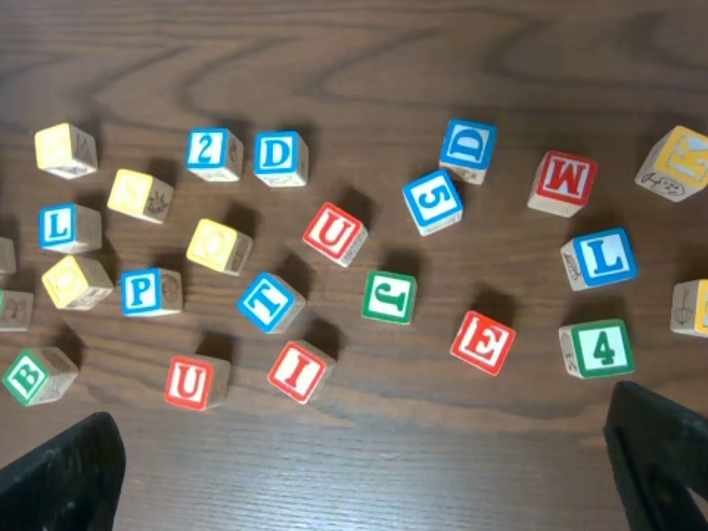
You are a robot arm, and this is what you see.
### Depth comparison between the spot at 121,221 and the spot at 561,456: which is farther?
Farther: the spot at 121,221

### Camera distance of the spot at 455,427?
About 31.2 cm.

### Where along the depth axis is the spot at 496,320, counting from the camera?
Roughly 31.6 cm from the viewpoint.

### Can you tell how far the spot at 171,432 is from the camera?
Depth: 34.5 cm.

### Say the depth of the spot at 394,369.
The camera is 32.3 cm from the spot at 394,369.

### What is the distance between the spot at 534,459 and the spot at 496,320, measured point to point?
Roughly 8.9 cm in a straight line.

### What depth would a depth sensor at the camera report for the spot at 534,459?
It's 30.1 cm away.

